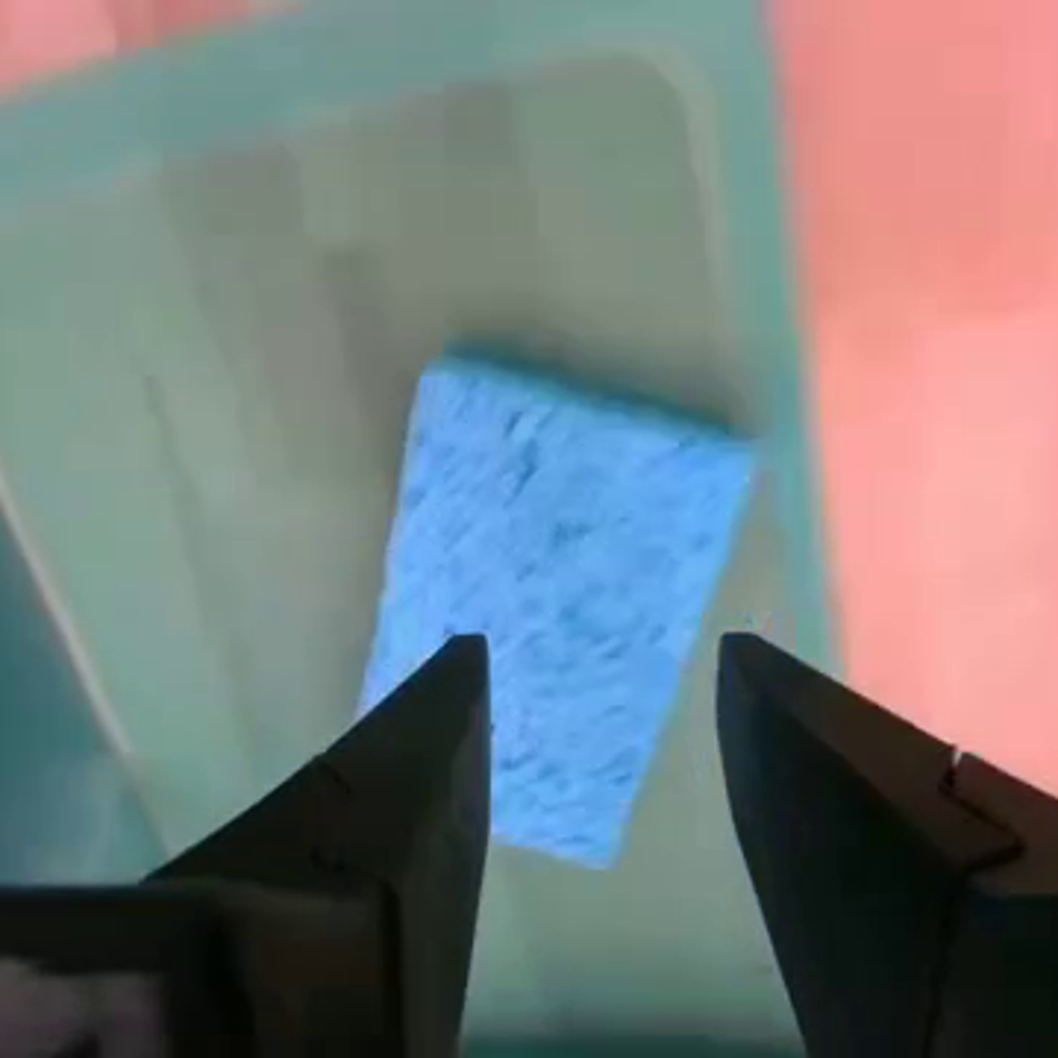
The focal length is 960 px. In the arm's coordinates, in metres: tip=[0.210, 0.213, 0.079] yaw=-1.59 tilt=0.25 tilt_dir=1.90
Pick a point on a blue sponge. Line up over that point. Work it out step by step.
Blue sponge: at (562, 601)
Where the gripper would land: (688, 458)
Error right in the image ~ -0.022 m
Error up in the image ~ -0.029 m
Image right, in the arm's axes = (cos(yaw), sin(yaw)) = (cos(-1.59), sin(-1.59)) = (-0.019, -1.000)
Image up, in the arm's axes = (-sin(yaw), cos(yaw)) = (1.000, -0.019)
Move = error right * image right + error up * image up = -0.022 * (-0.019, -1.000) + (-0.029) * (1.000, -0.019) = (-0.029, 0.023) m
Goal = tip + move = (0.210, 0.213) + (-0.029, 0.023) = (0.181, 0.236) m
Distance to move = sqrt((-0.029)**2 + 0.023**2) = 0.037 m
Already lined up (within 0.02 m)? 0.037 >= 0.02, so no
